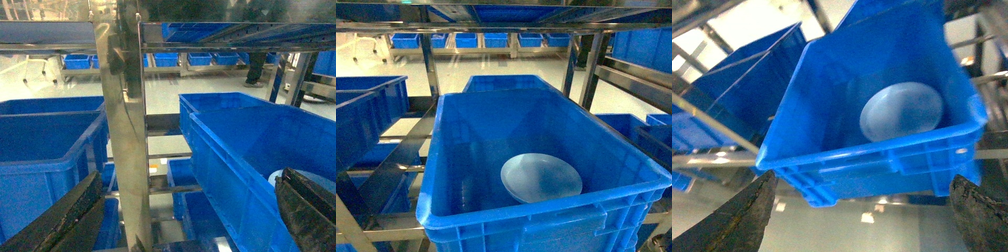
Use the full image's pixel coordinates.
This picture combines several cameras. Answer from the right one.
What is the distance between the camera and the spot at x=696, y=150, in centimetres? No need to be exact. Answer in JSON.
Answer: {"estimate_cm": 82}
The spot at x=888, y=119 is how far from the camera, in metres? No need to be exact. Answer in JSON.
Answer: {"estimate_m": 0.50}
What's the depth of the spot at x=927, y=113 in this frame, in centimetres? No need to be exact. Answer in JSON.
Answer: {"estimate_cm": 46}
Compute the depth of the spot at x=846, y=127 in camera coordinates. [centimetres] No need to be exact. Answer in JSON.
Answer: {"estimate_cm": 55}
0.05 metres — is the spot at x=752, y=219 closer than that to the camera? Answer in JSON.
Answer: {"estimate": false}
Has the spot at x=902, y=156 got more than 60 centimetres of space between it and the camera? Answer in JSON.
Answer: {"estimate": false}
